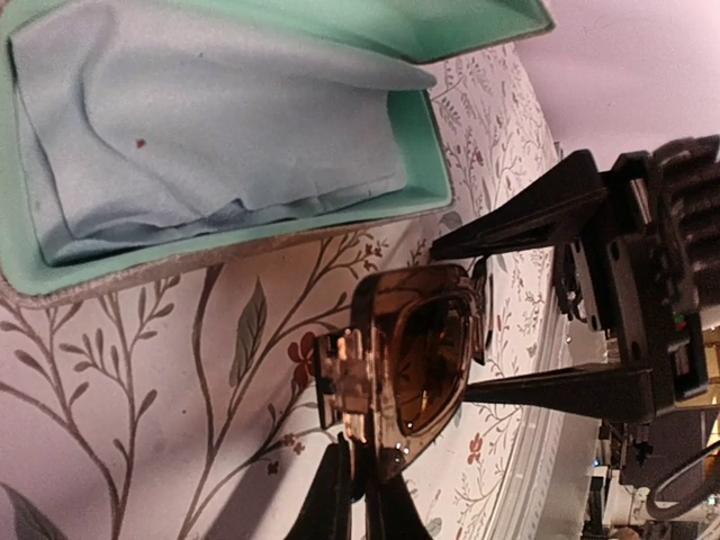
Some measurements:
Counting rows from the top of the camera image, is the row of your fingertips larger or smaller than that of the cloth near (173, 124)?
The row number is larger for the fingertips.
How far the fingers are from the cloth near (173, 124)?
About 96 mm straight-line.
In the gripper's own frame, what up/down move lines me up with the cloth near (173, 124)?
Move the gripper 83 mm up.
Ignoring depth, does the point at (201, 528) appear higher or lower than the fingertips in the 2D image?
The point at (201, 528) is lower in the 2D image.
